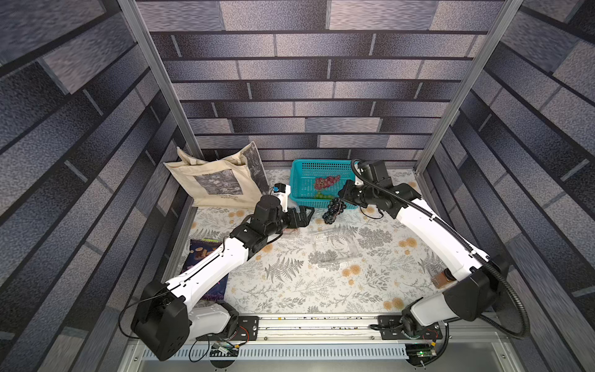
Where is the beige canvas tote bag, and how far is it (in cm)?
(239, 180), 94.9 cm
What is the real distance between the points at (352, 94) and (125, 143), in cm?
85.6
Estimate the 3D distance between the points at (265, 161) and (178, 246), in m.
0.593
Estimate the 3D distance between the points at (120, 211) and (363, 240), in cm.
88.0
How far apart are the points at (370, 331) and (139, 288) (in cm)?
80.4
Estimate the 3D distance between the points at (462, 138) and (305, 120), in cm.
67.9
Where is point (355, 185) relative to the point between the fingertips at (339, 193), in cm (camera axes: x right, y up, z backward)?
3.4, 2.5, 9.4
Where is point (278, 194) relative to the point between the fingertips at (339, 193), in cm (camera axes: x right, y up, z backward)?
-20.8, -0.2, 9.1
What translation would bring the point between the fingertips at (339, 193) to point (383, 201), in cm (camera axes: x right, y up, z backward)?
6.4, -1.6, 25.2
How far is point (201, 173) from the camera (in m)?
0.889
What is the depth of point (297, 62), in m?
0.865
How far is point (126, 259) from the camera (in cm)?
71.7
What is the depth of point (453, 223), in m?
1.004
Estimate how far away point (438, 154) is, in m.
1.122
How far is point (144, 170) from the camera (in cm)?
79.9
